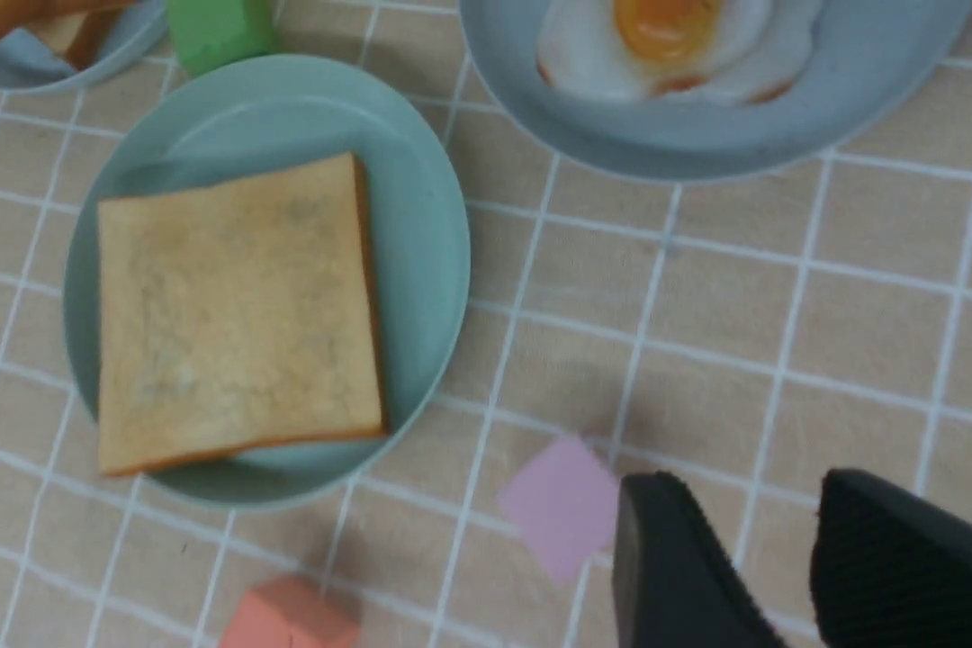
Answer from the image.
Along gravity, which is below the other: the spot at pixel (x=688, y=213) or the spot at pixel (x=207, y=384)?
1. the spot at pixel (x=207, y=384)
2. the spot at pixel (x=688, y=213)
2
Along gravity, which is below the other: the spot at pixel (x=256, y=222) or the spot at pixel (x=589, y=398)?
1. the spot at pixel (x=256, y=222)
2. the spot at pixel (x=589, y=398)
2
